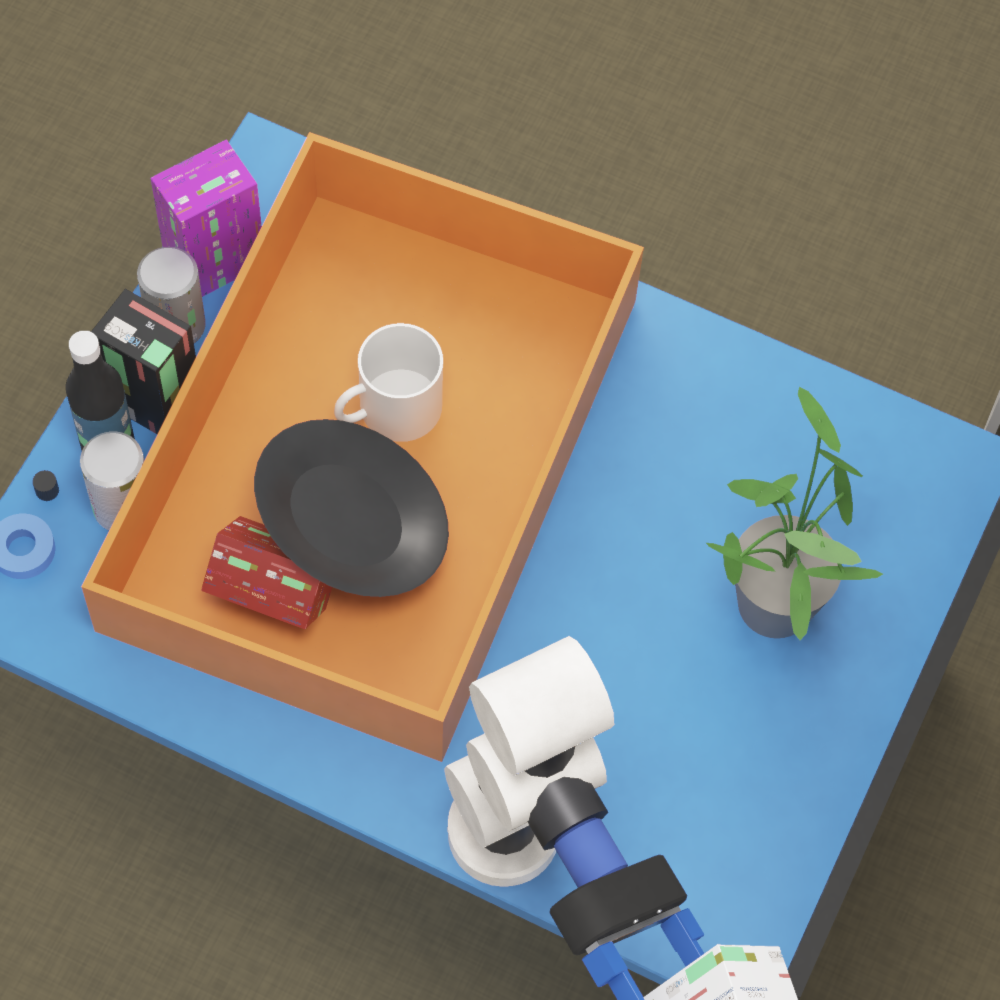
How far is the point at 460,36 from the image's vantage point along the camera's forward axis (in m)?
3.866

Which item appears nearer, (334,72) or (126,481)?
(126,481)

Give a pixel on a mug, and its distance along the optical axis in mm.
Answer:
(397,383), 2886 mm

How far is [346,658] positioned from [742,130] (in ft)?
4.538

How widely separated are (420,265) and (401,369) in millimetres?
140

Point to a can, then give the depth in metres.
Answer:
[110, 473], 2.700 metres

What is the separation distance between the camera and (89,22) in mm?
3858

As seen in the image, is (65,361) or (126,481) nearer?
(126,481)

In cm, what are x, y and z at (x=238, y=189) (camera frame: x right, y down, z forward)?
(-28.4, -33.7, 279.7)

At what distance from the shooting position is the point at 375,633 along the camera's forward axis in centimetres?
275.9

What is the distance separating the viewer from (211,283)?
9.583ft

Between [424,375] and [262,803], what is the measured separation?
73.3 centimetres

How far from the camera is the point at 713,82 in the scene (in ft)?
12.608

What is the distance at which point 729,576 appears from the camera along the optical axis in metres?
2.590

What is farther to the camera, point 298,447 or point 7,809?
point 7,809

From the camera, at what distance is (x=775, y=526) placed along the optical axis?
2715 millimetres

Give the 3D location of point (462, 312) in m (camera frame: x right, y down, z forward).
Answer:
(-0.043, -0.214, 2.932)

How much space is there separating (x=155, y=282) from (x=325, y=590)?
0.390m

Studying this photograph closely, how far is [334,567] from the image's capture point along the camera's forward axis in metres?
2.695
